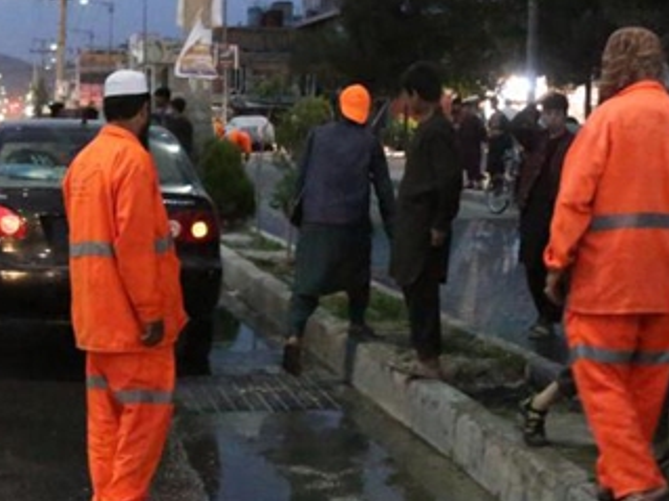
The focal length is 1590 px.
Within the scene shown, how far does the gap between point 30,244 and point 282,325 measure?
296 centimetres

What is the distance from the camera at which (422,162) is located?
335 inches

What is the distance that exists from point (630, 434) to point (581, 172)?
3.00ft

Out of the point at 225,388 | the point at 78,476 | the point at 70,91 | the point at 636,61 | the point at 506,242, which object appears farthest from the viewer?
the point at 70,91

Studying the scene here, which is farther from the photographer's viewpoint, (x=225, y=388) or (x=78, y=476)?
(x=225, y=388)

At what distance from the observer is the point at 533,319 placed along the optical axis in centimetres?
1302

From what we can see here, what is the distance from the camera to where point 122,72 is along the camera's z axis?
6380mm

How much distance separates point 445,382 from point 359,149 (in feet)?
6.07

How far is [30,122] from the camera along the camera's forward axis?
11.1 meters

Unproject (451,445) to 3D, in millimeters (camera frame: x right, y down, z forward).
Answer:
(557, 927, 7579)

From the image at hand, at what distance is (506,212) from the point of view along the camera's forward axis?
26910 millimetres

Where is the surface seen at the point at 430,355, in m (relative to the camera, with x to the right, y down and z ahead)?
(0.51, 0.56, 8.47)

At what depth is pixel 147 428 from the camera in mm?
6031

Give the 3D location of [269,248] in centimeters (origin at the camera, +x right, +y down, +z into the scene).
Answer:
(-69, -2, 1701)

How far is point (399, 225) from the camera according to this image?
28.5 ft

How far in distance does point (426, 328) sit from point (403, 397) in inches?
15.7

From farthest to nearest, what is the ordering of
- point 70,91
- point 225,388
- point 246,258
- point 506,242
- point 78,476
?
1. point 70,91
2. point 506,242
3. point 246,258
4. point 225,388
5. point 78,476

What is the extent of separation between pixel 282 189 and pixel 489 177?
13.9m

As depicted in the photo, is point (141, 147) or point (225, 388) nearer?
point (141, 147)

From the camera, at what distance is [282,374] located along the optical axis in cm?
1016

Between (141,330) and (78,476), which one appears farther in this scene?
(78,476)

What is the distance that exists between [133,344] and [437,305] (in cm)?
280

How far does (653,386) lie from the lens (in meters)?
5.63
